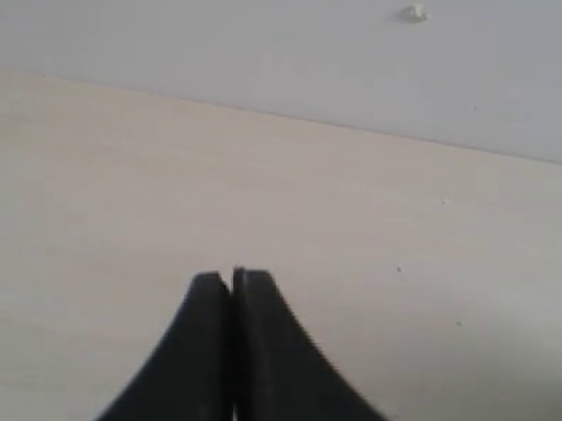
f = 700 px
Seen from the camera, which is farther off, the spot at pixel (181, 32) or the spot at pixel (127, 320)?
The spot at pixel (181, 32)
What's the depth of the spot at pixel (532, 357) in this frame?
469 millimetres
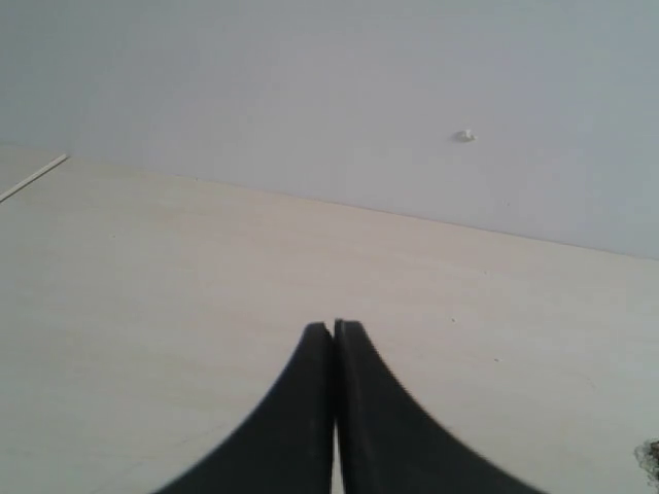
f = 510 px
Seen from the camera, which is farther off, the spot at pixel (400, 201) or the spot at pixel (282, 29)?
The spot at pixel (400, 201)
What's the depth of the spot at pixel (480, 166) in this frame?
653 millimetres
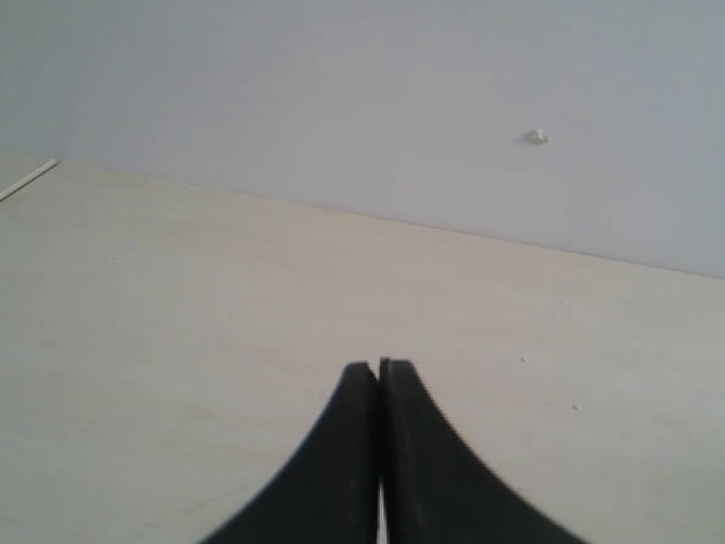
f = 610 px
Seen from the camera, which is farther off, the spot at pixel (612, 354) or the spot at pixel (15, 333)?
The spot at pixel (612, 354)
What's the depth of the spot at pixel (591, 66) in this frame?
581 millimetres
